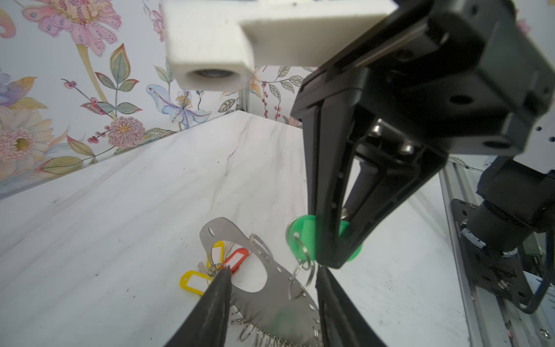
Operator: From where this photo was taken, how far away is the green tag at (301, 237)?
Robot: 101 millimetres
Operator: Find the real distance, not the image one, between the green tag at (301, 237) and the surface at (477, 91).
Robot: 87 millimetres
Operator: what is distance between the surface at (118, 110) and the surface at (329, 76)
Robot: 583 millimetres
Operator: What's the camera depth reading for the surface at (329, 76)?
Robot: 103 millimetres
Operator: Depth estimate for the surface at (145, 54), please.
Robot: 506 millimetres
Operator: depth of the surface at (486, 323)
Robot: 241 millimetres
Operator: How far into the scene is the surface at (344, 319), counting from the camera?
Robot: 64 millimetres
